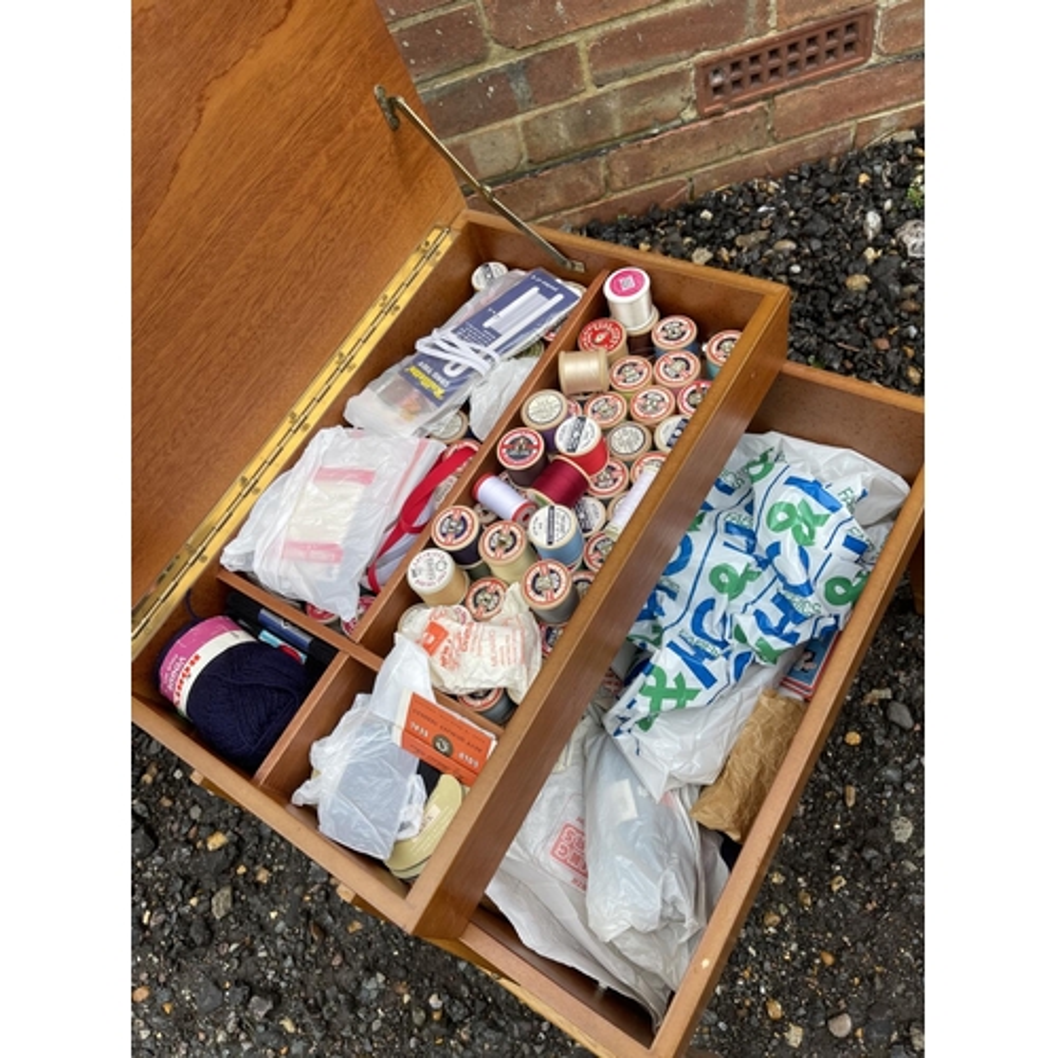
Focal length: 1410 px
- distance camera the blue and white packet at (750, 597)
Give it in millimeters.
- Roughly 907mm from the viewpoint.
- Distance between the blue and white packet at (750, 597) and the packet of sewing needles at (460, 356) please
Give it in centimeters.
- It comes to 24.9cm.
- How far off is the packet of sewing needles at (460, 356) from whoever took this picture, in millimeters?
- It's about 939mm away.
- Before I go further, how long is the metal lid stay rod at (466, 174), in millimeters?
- 171mm, roughly.
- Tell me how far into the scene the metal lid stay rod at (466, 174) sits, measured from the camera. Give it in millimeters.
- 883mm or so.
